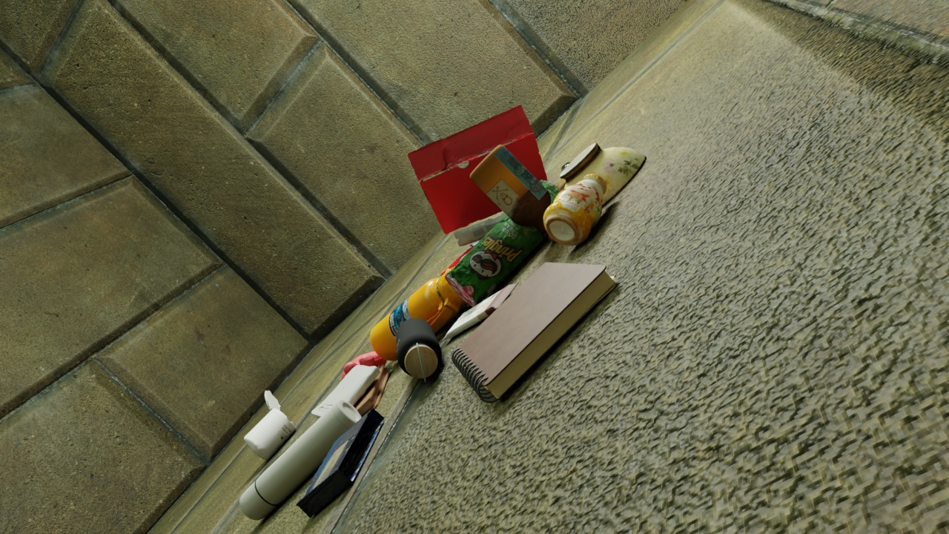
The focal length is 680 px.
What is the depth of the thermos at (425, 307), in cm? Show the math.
Opposite edges: (376, 352), (453, 289)
Actual size parallel to the image plane ~ 17.0 cm
Apparent size = sqrt((453 - 376)**2 + (352 - 289)**2) = 99 px
Distance from the camera = focal length * actual size / apparent size = 680 * 17.0 / 99 = 116.8 cm
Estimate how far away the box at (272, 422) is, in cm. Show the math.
Opposite edges: (280, 405), (245, 443)
Actual size parallel to the image plane ~ 12.0 cm
Apparent size = sqrt((280 - 245)**2 + (443 - 405)**2) = 52 px
Distance from the camera = focal length * actual size / apparent size = 680 * 12.0 / 52 = 156.9 cm
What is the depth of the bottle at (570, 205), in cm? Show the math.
Opposite edges: (598, 175), (554, 241)
Actual size parallel to the image plane ~ 10.2 cm
Apparent size = sqrt((598 - 554)**2 + (241 - 175)**2) = 79 px
Distance from the camera = focal length * actual size / apparent size = 680 * 10.2 / 79 = 87.8 cm
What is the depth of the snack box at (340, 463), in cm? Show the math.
Opposite edges: (376, 410), (309, 516)
Actual size parallel to the image plane ~ 16.1 cm
Apparent size = sqrt((376 - 309)**2 + (516 - 410)**2) = 125 px
Distance from the camera = focal length * actual size / apparent size = 680 * 16.1 / 125 = 87.6 cm
